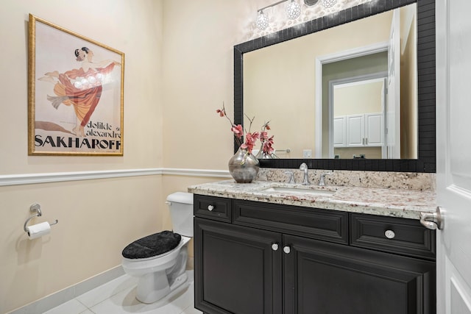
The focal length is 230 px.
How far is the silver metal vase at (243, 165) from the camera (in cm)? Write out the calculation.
Endpoints: (240, 147), (240, 183)
Real size ~ 25.1 cm
Size in pixels = 183 - 147 = 36 px
Distance from the camera = focal length * real size / size in pixels = 230 * 25.1 / 36 = 160.4 cm
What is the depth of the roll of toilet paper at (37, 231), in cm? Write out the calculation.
Endpoints: (27, 233), (51, 226)
Real size ~ 15.8 cm
Size in pixels = sqrt((51 - 27)**2 + (233 - 226)**2) = 25 px
Distance from the camera = focal length * real size / size in pixels = 230 * 15.8 / 25 = 145.4 cm
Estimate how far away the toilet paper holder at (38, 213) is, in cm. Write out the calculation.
Endpoints: (24, 222), (58, 222)
Real size ~ 22.7 cm
Size in pixels = 58 - 24 = 34 px
Distance from the camera = focal length * real size / size in pixels = 230 * 22.7 / 34 = 153.6 cm
